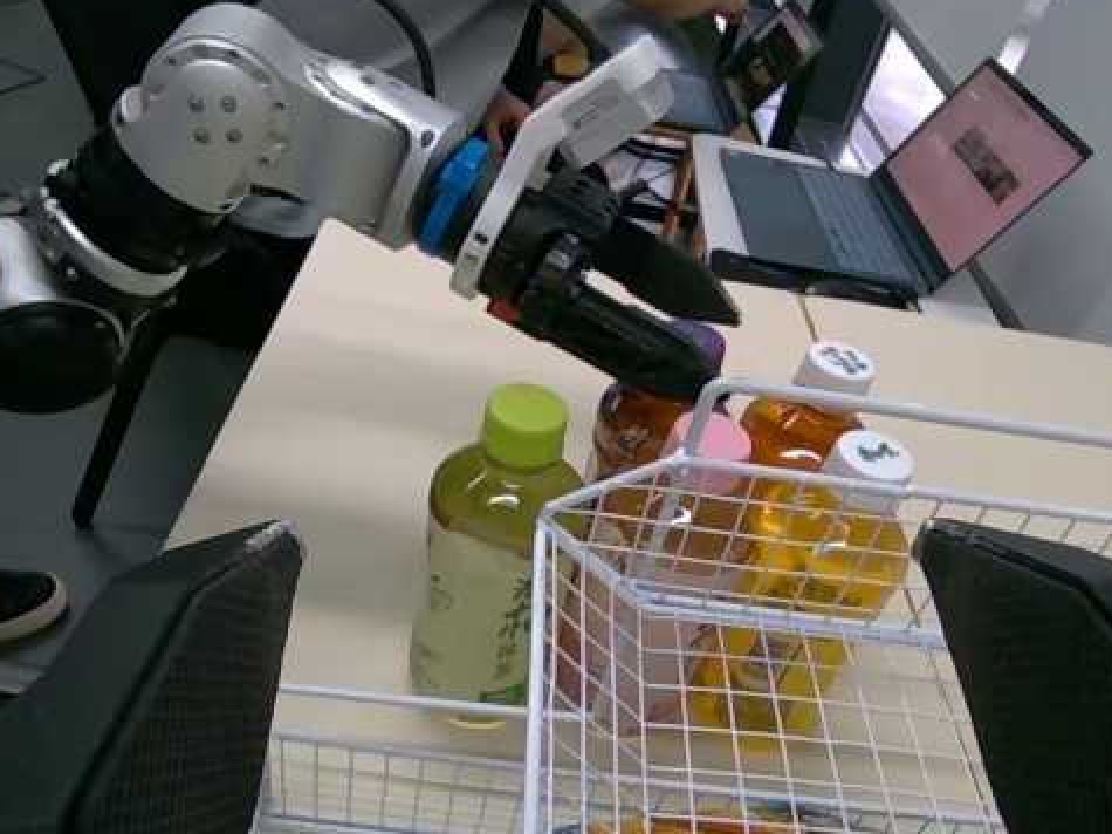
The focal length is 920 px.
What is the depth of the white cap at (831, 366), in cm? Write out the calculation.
True size ≈ 2.7 cm
Endpoints: (804, 361), (873, 374)
Size in pixels = √((873 - 804)² + (374 - 361)²) = 70 px
Distance from the camera = focal length × true size / size in pixels = 920 × 2.7 / 70 = 35.5 cm
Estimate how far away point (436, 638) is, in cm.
36.1
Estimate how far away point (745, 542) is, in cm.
33.2
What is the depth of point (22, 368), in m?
0.367
